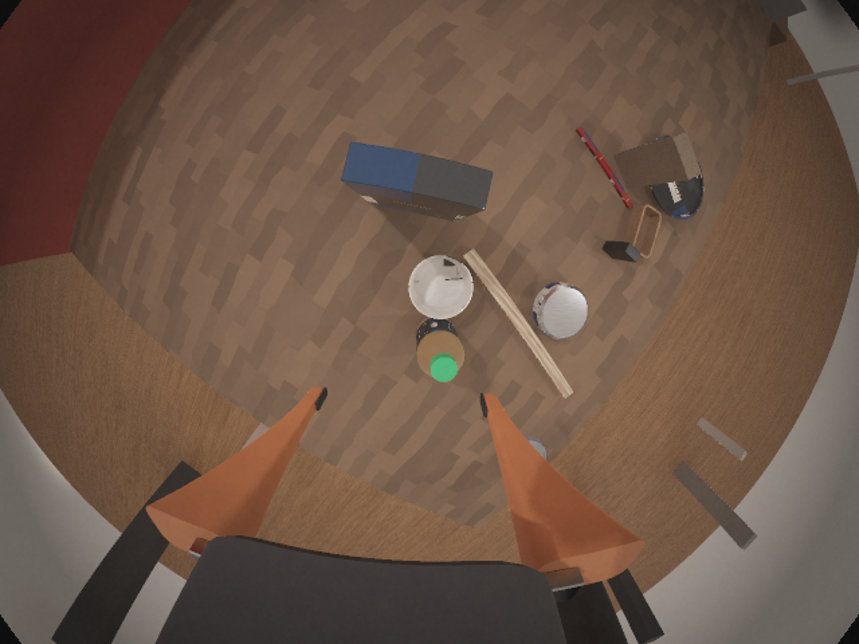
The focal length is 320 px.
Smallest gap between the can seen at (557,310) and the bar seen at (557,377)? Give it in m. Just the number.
0.012
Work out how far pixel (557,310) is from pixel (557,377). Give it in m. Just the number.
0.120
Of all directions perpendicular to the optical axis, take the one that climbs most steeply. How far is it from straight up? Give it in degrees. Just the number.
75
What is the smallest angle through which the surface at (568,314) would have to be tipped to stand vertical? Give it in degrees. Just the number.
90
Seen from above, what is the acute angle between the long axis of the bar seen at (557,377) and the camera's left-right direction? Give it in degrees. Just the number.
52
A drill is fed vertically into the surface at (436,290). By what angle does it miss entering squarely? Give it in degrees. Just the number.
0
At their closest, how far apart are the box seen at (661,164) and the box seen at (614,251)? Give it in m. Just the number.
0.101
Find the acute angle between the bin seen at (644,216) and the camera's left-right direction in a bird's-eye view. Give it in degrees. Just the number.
71
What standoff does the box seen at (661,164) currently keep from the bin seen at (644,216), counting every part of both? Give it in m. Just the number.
0.032
